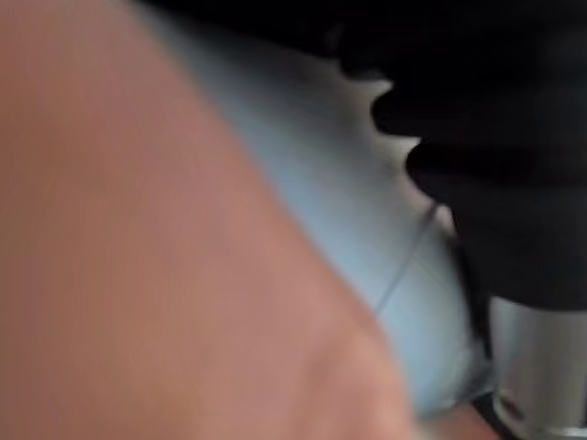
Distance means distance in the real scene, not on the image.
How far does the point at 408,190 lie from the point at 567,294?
77 millimetres

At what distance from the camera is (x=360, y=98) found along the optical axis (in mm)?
167

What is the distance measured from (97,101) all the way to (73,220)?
31 millimetres

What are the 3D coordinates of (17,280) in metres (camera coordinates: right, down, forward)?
(-0.050, 0.011, 0.071)

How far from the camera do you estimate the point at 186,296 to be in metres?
0.086

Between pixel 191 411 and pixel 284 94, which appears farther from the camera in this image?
pixel 284 94

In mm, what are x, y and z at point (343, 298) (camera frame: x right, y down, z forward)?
(14, 23, 112)

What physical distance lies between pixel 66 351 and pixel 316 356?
5.4cm

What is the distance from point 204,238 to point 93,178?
0.026 meters

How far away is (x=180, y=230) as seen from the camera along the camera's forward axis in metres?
0.091

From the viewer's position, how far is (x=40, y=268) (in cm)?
7.3

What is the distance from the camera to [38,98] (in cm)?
8.8

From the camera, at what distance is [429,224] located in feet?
0.589

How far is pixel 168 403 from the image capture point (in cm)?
7.5

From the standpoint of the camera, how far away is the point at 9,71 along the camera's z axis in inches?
3.41

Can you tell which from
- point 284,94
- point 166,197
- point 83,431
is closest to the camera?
point 83,431

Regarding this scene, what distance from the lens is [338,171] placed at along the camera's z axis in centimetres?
15.2

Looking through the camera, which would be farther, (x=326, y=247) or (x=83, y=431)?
(x=326, y=247)

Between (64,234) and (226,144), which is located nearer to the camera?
(64,234)

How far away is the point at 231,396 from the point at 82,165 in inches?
2.30

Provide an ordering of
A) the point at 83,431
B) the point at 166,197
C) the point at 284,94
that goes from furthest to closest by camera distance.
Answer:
the point at 284,94, the point at 166,197, the point at 83,431

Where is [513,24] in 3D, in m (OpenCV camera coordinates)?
(0.061, -0.054, 0.114)

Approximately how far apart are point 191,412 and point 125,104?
2.84 inches
